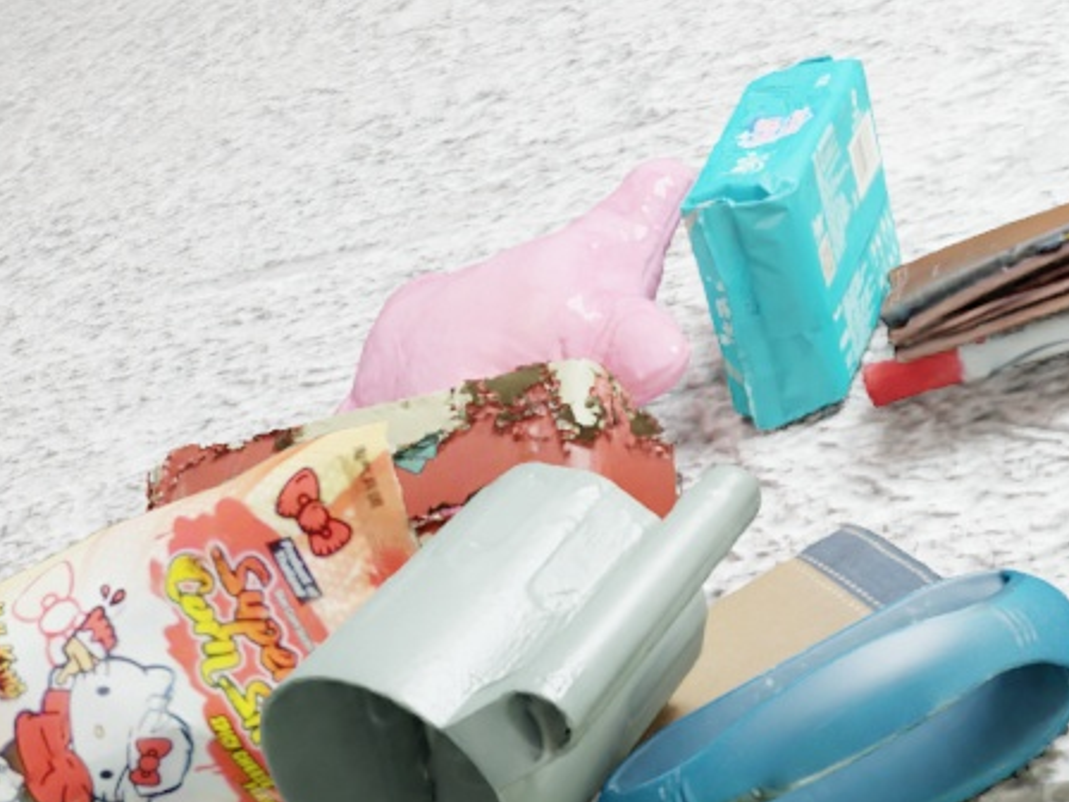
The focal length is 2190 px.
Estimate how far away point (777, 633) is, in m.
0.624
